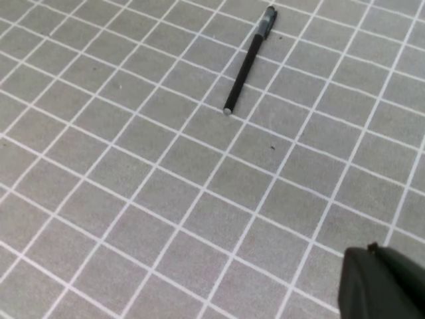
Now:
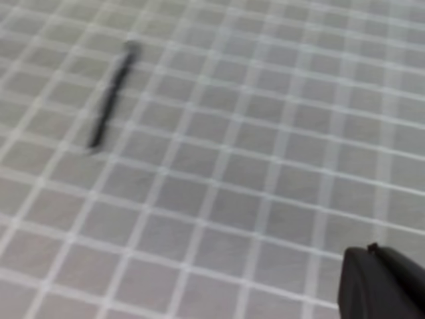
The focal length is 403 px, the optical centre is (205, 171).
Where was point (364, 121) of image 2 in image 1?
out of view
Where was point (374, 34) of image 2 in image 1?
out of view
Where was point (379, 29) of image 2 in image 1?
out of view
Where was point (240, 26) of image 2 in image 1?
out of view
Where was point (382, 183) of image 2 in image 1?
out of view
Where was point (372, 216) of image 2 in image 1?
out of view
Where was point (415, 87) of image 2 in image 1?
out of view
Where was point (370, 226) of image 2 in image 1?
out of view
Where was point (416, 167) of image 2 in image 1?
out of view
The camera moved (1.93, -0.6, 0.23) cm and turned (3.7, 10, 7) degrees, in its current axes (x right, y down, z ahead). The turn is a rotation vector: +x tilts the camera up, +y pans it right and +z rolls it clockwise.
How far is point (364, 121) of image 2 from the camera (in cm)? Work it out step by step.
Same point in image 1: out of view, so can't triangulate
Estimated depth ~ 35.1 cm
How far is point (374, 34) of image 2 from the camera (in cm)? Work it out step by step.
Same point in image 1: out of view, so can't triangulate
Estimated depth ~ 40.7 cm
